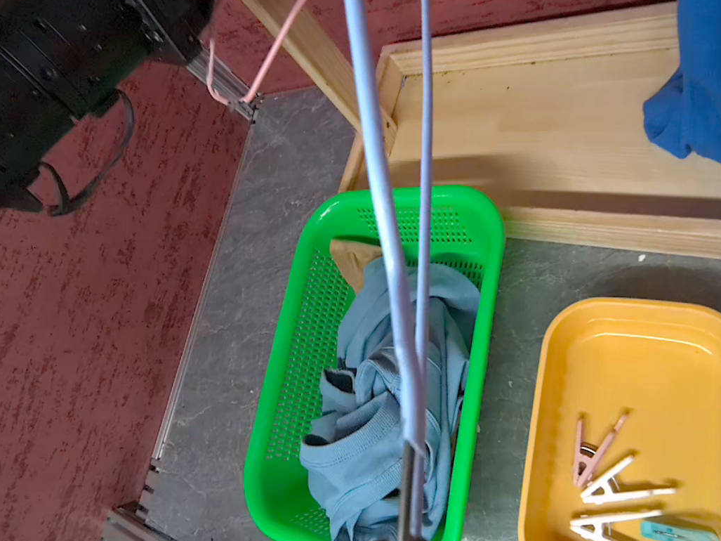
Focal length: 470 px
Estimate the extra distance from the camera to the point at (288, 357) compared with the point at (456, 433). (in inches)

5.2 inches.

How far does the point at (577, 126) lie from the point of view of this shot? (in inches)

21.7 inches.

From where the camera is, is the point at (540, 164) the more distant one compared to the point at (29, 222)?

No.

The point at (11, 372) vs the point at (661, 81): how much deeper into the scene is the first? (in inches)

6.6 inches.

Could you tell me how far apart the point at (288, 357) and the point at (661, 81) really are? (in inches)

20.3 inches.

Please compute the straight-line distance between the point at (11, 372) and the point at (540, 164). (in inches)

29.5 inches.

